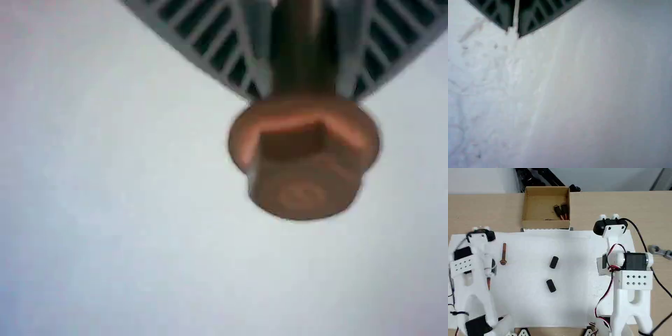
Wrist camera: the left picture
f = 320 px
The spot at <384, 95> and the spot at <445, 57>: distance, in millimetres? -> 30 millimetres.
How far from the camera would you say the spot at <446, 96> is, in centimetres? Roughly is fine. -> 15 centimetres.
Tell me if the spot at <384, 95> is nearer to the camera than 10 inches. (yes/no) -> Yes.
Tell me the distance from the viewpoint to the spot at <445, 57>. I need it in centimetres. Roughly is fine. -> 15 centimetres.
